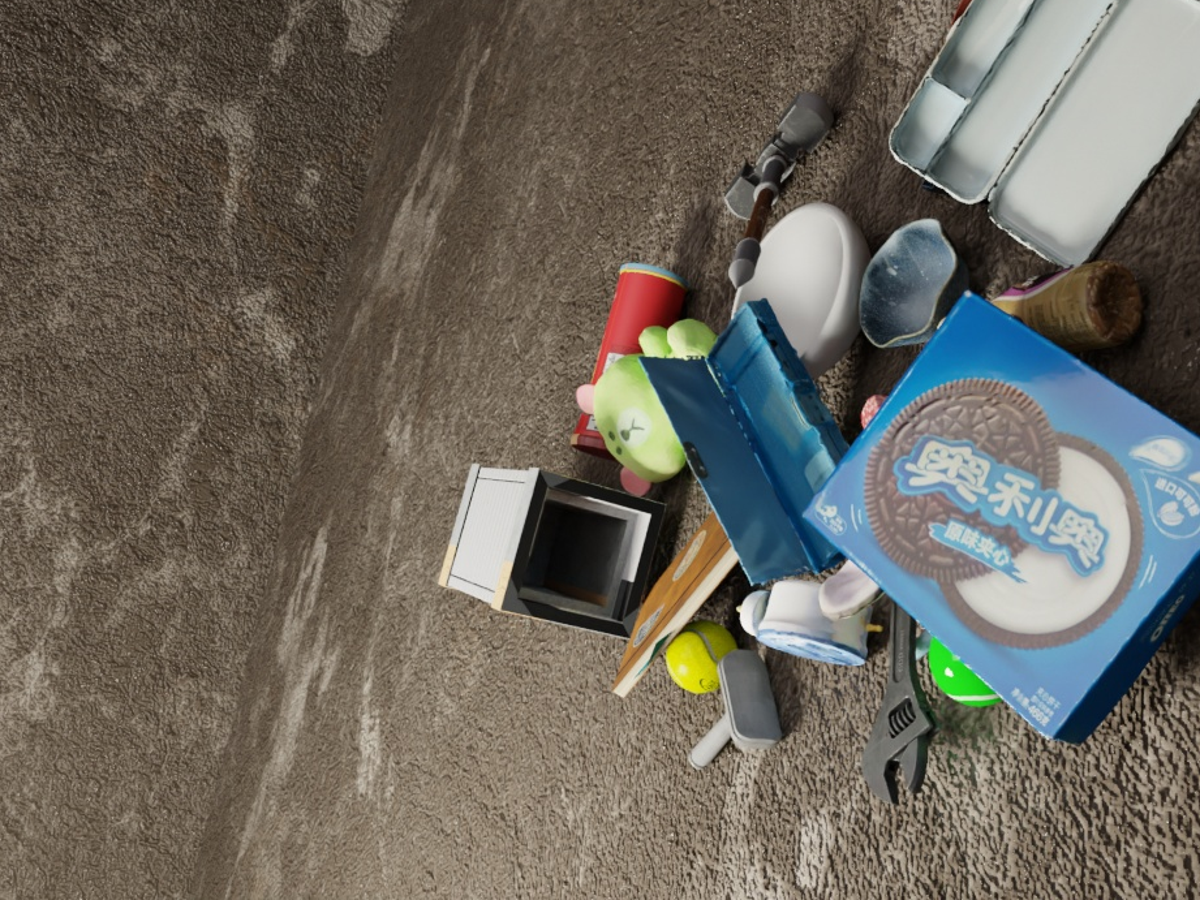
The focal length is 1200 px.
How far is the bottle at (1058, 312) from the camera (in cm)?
87.4
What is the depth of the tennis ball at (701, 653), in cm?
108.8
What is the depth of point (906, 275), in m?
0.957
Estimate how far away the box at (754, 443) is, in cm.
100.0
